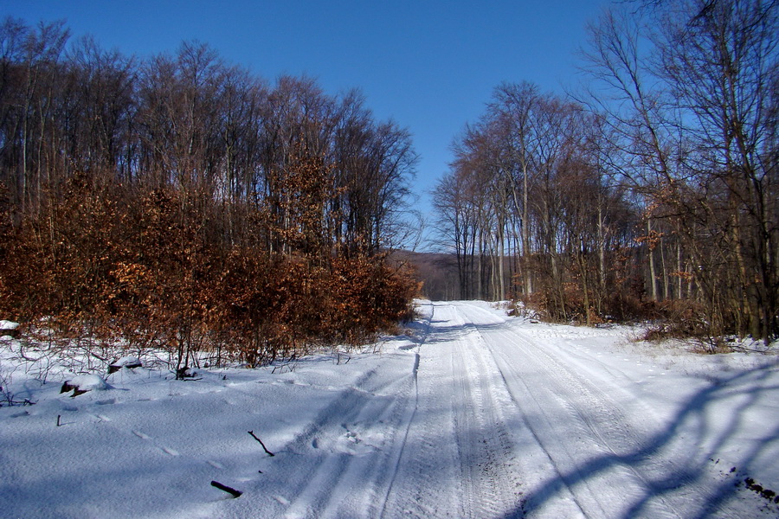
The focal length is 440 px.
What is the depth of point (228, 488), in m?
3.205
